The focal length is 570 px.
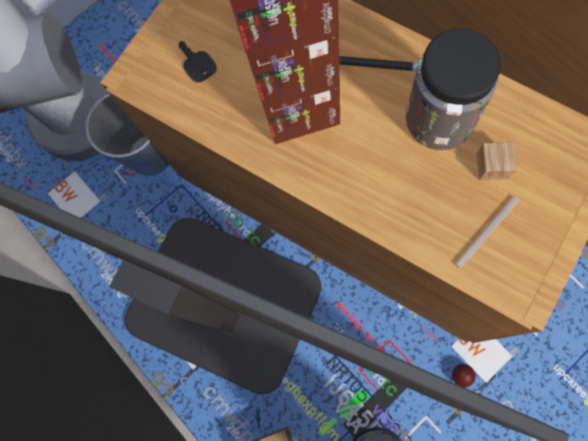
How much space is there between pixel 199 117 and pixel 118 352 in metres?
1.20

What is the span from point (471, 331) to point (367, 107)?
0.904 ft

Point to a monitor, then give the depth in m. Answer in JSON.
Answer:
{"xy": [245, 338], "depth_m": 0.722}

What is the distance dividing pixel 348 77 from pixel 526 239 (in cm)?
21.7

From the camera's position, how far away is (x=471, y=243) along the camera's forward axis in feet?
1.57

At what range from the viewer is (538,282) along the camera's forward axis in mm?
466

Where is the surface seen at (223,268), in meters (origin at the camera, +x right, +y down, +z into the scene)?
(-0.091, 0.063, 0.747)

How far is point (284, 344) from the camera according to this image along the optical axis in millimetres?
716

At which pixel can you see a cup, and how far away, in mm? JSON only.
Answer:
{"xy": [122, 139], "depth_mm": 783}

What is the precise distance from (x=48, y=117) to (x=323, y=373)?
1.554 ft

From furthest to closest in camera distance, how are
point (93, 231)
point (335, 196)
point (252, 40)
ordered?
point (335, 196), point (252, 40), point (93, 231)

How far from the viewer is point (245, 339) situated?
722 millimetres

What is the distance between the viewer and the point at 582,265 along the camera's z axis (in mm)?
717

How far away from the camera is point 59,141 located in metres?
0.79

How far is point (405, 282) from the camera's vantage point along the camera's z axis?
1.882 ft

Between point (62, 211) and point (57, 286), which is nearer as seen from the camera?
point (62, 211)

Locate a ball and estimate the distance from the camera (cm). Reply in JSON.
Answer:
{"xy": [463, 375], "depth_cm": 67.0}

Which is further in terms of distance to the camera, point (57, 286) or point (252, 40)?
point (57, 286)

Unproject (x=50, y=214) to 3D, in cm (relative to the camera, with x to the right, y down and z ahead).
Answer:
(-13.6, -0.3, 32.7)

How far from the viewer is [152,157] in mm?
734

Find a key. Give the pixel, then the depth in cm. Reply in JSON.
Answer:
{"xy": [197, 63], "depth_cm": 54.1}
